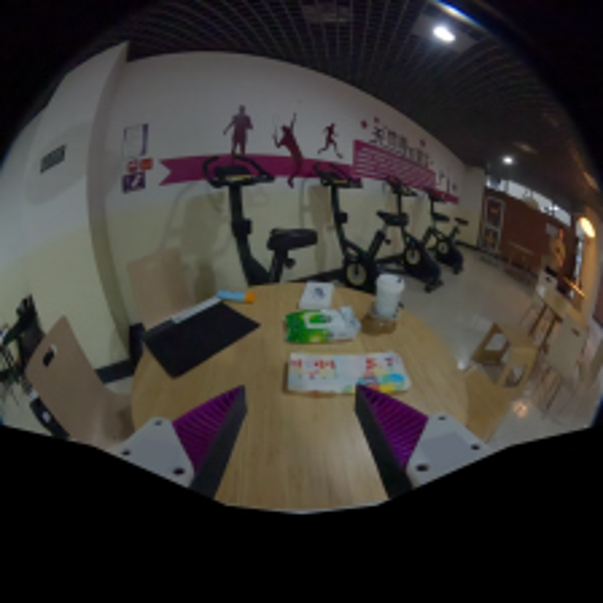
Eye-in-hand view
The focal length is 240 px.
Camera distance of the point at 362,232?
about 320.2 centimeters
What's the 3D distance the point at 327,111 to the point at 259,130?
about 92.5 centimeters
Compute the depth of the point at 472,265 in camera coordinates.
about 428.7 centimeters
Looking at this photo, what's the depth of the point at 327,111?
about 203.2 centimeters
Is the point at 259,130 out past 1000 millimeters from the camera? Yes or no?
yes
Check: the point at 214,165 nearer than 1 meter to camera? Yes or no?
no
